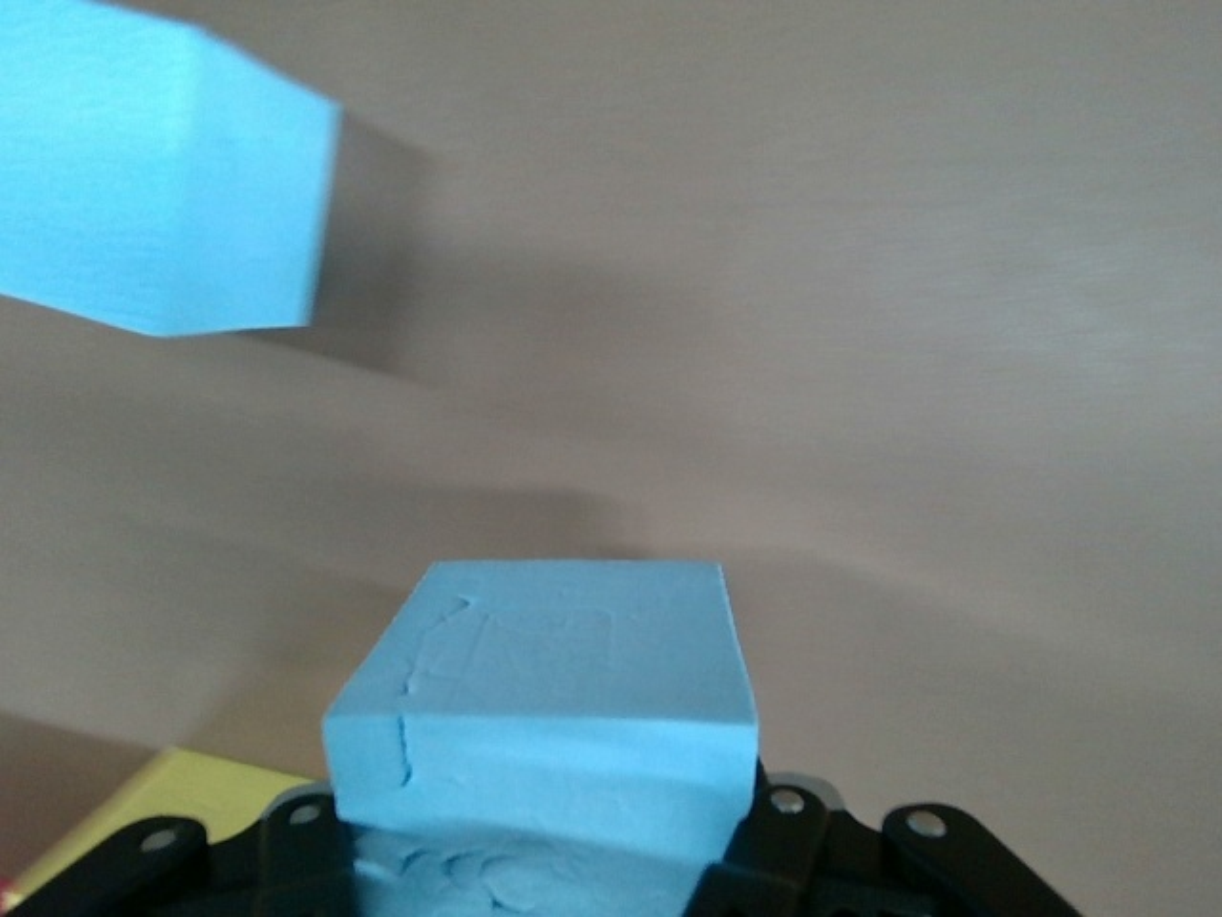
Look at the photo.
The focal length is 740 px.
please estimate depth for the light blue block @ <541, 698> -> 0.102 meters.
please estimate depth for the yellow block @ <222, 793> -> 0.226 meters.
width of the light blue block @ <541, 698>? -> 0.058 meters.
